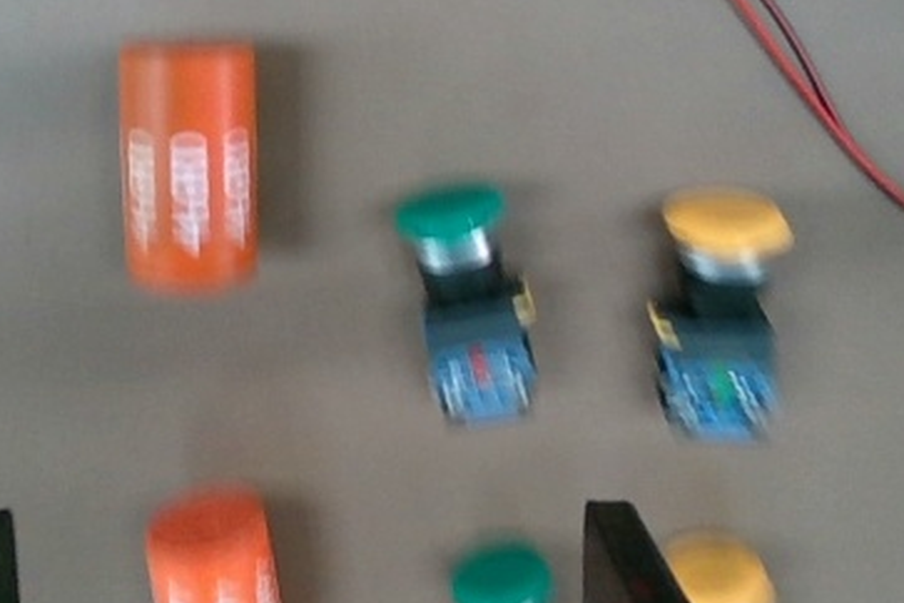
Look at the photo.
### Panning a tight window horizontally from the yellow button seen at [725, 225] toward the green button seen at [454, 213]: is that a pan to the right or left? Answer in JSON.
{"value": "left"}

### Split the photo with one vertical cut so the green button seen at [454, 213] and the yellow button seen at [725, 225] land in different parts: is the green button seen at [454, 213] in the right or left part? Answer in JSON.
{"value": "left"}

